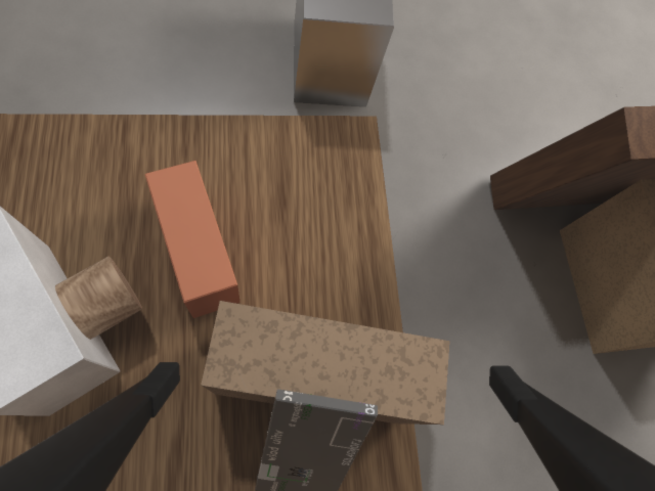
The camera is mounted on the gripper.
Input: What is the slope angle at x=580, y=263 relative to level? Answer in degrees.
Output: around 90°
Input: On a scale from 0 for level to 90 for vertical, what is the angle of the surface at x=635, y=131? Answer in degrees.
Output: around 13°
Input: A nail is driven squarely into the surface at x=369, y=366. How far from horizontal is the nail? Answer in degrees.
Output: around 90°
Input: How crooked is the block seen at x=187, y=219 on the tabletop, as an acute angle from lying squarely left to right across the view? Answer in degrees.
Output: around 69°
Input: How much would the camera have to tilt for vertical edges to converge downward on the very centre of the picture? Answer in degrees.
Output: around 20°
